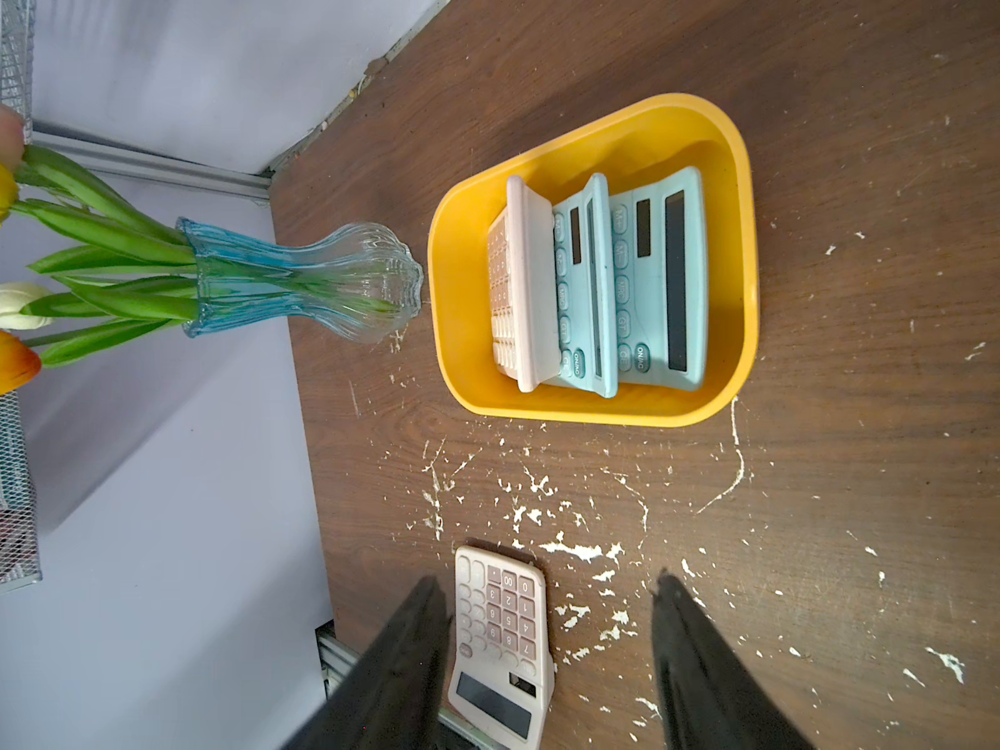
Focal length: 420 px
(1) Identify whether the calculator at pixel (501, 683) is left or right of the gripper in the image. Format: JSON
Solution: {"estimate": "left"}
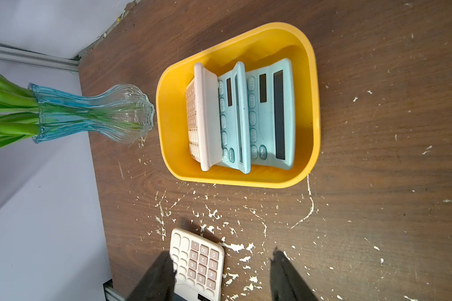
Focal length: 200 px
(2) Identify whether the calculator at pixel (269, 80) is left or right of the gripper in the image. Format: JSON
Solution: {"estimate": "right"}
